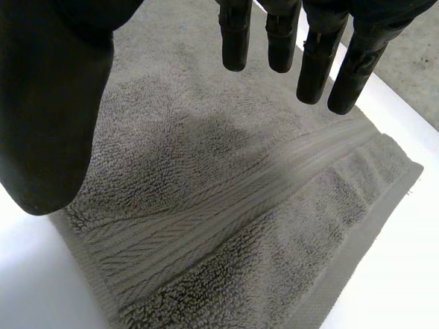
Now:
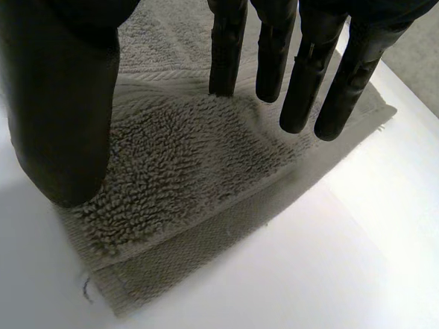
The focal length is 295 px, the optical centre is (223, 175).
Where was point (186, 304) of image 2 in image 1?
out of view
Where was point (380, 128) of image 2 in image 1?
[408, 193]
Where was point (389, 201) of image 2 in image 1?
[423, 282]
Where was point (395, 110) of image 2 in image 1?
[421, 167]
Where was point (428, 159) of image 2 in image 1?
out of view
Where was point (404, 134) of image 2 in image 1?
[432, 192]
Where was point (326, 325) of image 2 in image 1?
out of view
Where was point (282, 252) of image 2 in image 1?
out of view
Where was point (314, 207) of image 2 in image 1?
[351, 309]
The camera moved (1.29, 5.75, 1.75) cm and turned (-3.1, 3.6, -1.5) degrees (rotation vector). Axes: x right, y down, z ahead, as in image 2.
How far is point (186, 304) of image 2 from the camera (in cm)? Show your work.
In image 1: out of view, so can't triangulate
Estimated depth ≈ 10.2 cm
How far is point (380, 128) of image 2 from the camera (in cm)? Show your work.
In image 1: (408, 193)
Lens distortion: small
With the camera's turn undone = (408, 193) rotated by (3.1, -3.6, 1.5) degrees = (382, 181)
Parallax in y = 181 - 128 = 53 px
Pixels from centre = 181 - 175 = 6 px
Depth = (focal length · move down - pixels from centre · move ahead) / parallax = (295 · 5.75 - 6 · 1.75) / 53 = (1696.25 - 10.5) / 53 = 1685.75 / 53 = 31.8 cm
